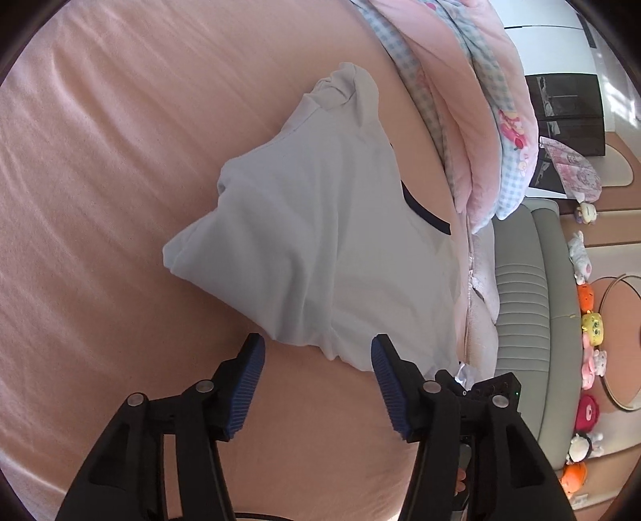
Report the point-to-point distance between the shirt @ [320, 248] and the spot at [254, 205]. 0.050 meters
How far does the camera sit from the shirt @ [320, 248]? 0.148 meters
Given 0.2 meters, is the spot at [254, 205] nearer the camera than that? Yes
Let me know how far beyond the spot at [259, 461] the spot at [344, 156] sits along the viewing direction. 0.058 meters
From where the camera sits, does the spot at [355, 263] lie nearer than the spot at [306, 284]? No
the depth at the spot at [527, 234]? 1.028 meters
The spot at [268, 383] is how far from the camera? 0.137 meters
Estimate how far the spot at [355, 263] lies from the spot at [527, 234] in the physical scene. 1.450 meters
